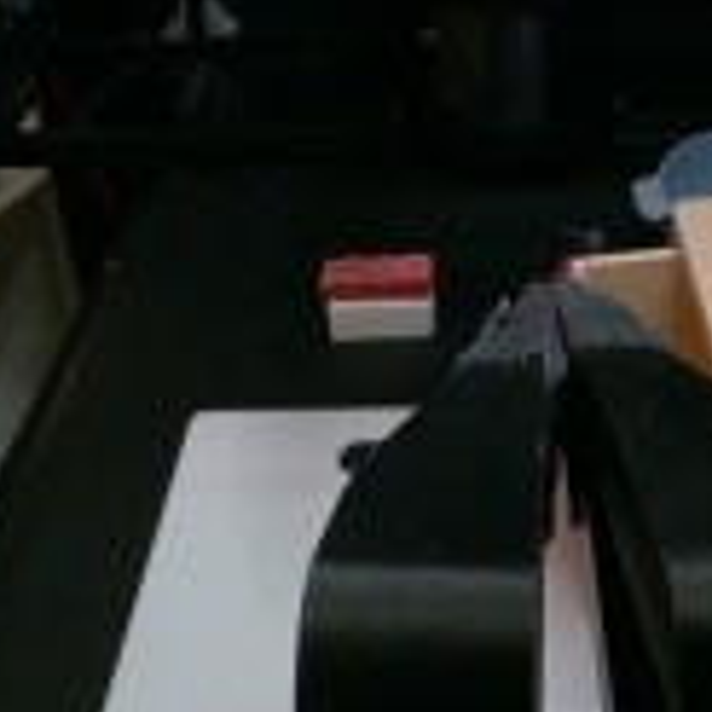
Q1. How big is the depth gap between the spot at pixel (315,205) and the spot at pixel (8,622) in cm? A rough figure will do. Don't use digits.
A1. twenty-one centimetres

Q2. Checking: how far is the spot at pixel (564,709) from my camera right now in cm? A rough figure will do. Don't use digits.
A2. forty-two centimetres

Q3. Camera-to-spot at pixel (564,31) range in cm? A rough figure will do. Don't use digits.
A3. seventy centimetres

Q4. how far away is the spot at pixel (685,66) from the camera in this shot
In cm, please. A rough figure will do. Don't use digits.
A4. seventy-nine centimetres

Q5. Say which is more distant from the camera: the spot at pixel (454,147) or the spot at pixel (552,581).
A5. the spot at pixel (454,147)

